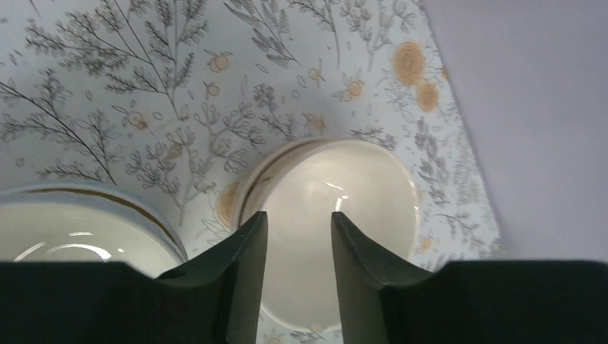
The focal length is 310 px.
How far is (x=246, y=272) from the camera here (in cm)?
8.6

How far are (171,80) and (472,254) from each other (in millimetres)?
388

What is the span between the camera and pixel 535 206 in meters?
0.338

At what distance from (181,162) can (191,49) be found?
0.257 ft

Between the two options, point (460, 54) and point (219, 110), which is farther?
point (460, 54)

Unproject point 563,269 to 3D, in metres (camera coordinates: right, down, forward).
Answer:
(0.029, 0.010, 0.034)

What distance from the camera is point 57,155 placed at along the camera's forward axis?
0.612ft

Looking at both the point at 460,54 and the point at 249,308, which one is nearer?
the point at 249,308

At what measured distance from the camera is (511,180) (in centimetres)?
34.2

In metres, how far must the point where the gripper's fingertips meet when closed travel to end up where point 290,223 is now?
0.092

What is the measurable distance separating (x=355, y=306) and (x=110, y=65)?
8.01 inches

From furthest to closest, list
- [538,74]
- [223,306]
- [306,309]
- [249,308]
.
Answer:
[538,74], [306,309], [249,308], [223,306]

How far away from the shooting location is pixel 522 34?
236 mm

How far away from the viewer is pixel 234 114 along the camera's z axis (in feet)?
0.751

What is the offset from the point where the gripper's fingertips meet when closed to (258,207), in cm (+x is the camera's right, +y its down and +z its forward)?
(-2.3, -0.2, 1.4)

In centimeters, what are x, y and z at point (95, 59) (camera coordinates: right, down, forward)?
(-12.9, -7.1, 18.6)

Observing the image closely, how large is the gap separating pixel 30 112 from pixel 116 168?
0.177ft

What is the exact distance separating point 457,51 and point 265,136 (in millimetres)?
202

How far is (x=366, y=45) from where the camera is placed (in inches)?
10.53

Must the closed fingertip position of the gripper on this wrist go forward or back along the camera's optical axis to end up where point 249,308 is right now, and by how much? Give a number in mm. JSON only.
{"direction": "back", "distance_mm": 59}

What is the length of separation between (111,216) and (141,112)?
0.086m

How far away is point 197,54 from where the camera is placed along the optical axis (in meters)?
0.211

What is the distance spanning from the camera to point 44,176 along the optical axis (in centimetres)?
18.6

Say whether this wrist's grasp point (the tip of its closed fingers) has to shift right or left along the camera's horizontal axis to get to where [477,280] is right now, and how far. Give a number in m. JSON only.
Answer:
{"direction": "right", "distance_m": 0.021}

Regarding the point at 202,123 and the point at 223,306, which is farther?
the point at 202,123

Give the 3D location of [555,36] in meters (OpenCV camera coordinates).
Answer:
(0.180, -0.100, 0.220)

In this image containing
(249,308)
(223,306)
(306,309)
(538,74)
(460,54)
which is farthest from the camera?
(460,54)
